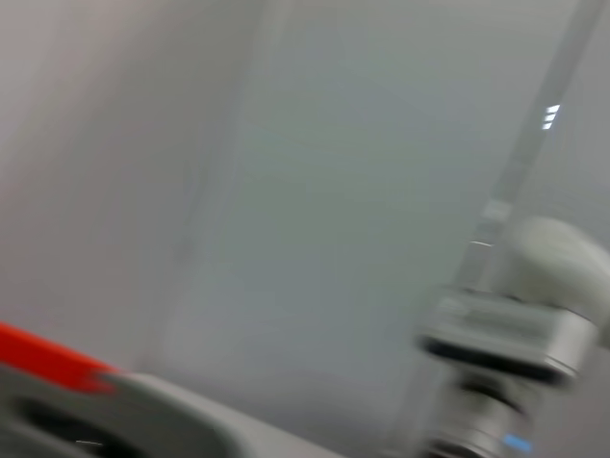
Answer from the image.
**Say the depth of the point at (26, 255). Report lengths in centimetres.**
49.4 cm.

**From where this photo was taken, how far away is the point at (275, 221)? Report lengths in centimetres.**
83.0 cm.

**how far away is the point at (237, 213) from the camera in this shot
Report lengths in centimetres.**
83.8 cm.

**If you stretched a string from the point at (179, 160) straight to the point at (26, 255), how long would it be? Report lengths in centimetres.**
22.5 cm.

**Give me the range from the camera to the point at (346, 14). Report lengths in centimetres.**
76.0 cm.

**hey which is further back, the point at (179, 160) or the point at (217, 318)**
The point at (217, 318).

